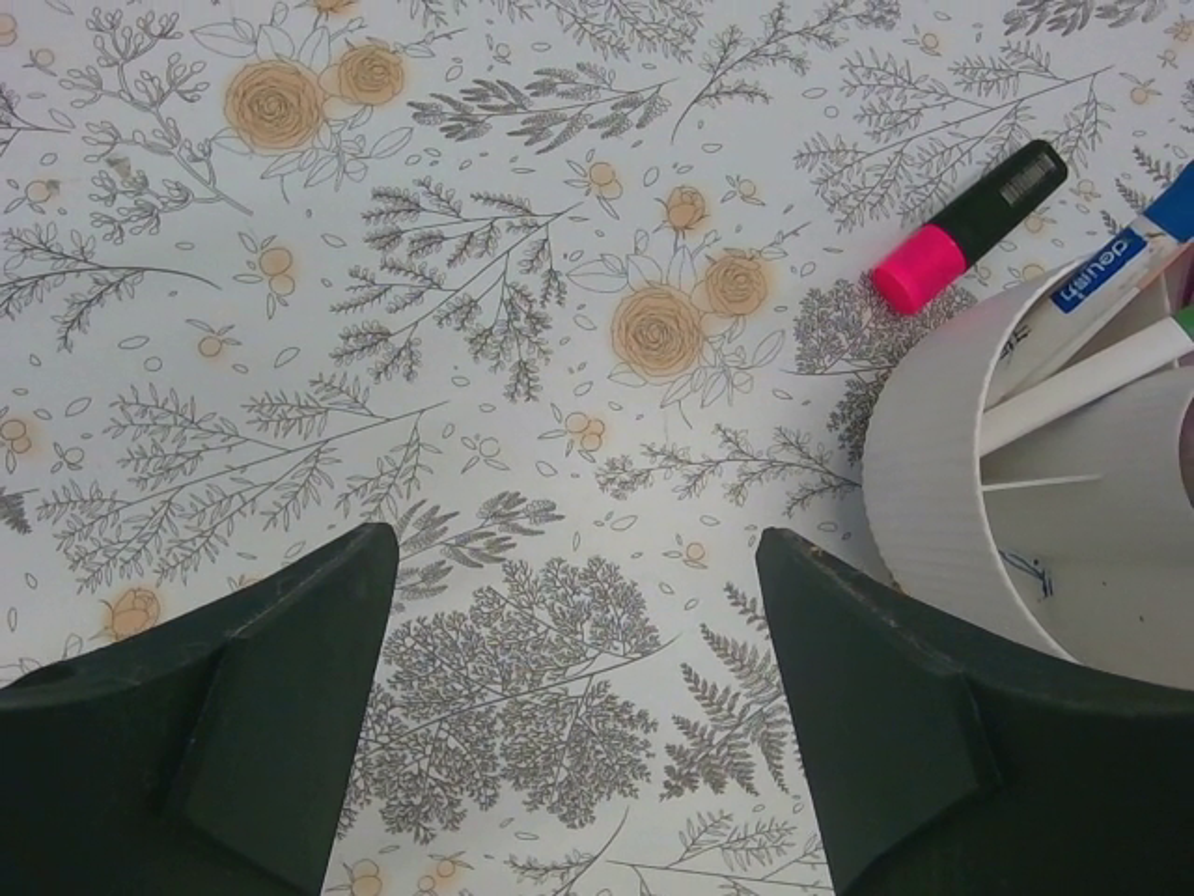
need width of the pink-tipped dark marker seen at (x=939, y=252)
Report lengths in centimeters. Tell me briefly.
Best guess: 2.6 cm.
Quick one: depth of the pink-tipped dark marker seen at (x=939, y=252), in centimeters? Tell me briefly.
Somewhere near 30.7 cm.
